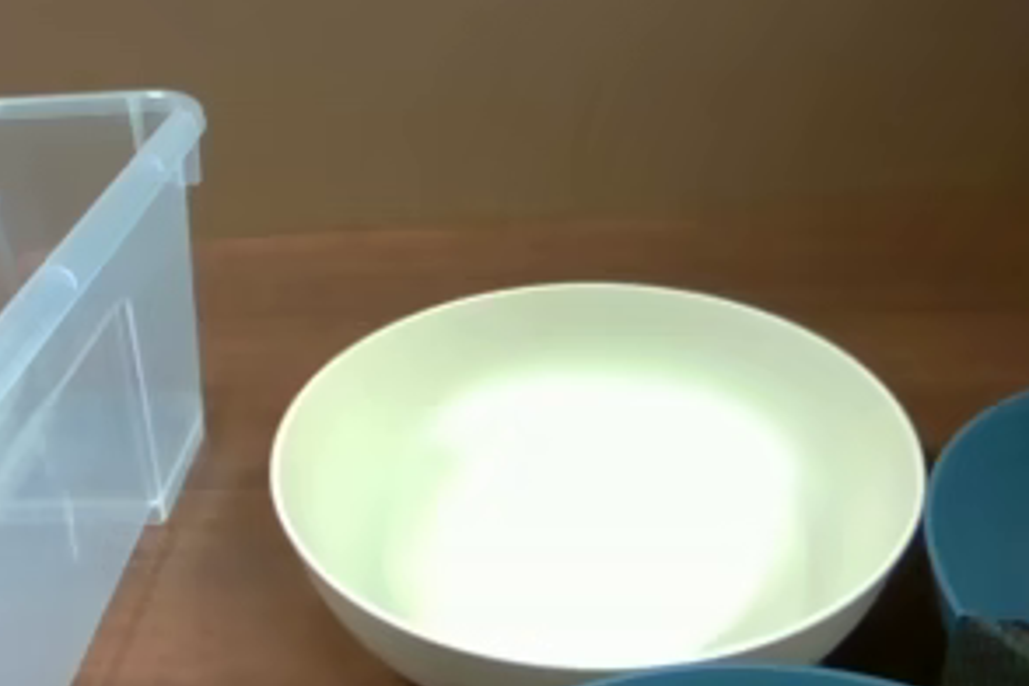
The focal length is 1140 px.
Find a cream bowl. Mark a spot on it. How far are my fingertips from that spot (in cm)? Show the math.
Where the fingertips would meet: at (425, 664), depth ≈ 9.5 cm
Cream bowl: at (603, 474), depth ≈ 42.0 cm
Forward = object depth - fingertip depth = 42.0 - 9.5 = 32.5 cm
Right of the fingertips ≈ 6.5 cm
Down from the fingertips ≈ 4.9 cm
Total distance = sqrt(forward^2 + right^2 + down^2) = sqrt(32.5^2 + 6.5^2 + 4.9^2) = 33.5 cm
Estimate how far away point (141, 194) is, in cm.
35.7
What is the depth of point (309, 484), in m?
0.37
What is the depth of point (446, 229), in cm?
63.1
